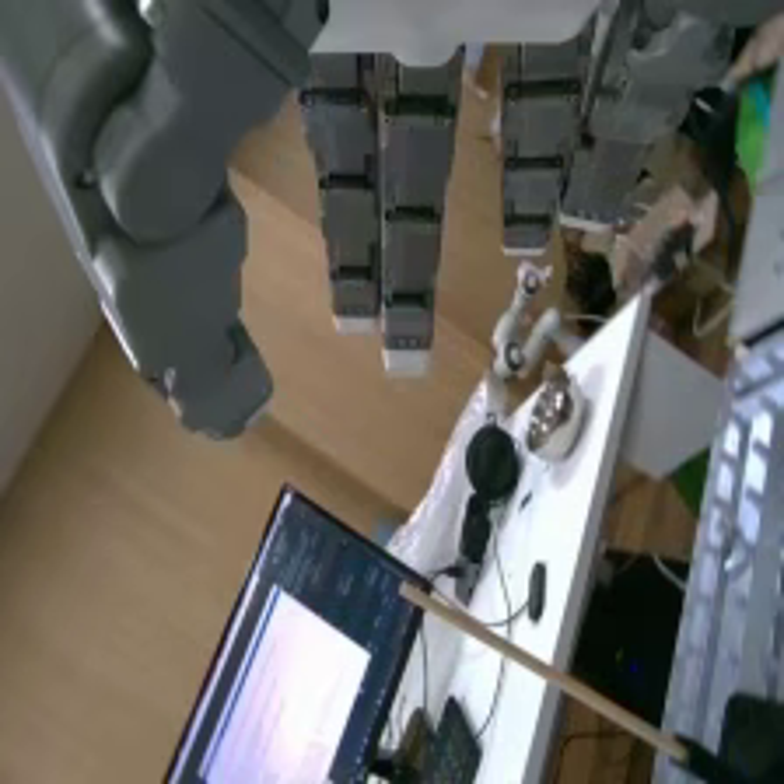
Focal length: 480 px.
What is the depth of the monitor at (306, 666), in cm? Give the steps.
Physical size ≈ 31.6 cm
Edge pixels: (226, 634), (389, 699)
Size in the image = √((389 - 226)² + (699 - 634)²) = 175 px
Distance = focal length × physical size / size in the image = 480 × 31.6 / 175 = 86.7 cm
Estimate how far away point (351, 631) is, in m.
0.886
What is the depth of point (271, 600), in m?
0.904
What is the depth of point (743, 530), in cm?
28.8
